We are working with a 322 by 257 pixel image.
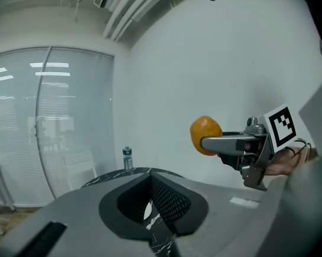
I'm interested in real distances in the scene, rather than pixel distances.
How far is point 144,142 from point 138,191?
1.057m

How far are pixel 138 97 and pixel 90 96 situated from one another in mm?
706

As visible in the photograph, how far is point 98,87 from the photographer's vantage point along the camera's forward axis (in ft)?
3.516

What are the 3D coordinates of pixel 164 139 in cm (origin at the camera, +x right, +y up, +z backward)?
(3.3, -11.2, -88.6)

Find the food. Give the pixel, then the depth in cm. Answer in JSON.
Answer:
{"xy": [205, 134], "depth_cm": 16.5}

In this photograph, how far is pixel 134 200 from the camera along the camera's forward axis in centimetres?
6.8

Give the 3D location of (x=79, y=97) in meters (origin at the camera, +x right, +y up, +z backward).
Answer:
(-1.103, 0.432, -0.896)

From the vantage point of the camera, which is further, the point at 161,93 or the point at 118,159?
the point at 118,159

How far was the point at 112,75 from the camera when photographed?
1.206 m

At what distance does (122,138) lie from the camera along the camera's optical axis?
1342mm

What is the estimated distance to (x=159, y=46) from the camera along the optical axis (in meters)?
0.846

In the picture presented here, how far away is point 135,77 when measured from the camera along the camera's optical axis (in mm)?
1195

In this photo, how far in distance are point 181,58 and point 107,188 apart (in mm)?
958

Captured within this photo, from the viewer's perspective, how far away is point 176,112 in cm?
78.1

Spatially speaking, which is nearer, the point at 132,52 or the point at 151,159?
the point at 151,159

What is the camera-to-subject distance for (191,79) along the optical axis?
65.0cm

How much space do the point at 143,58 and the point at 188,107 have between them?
40.37 inches

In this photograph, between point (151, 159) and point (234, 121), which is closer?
point (234, 121)
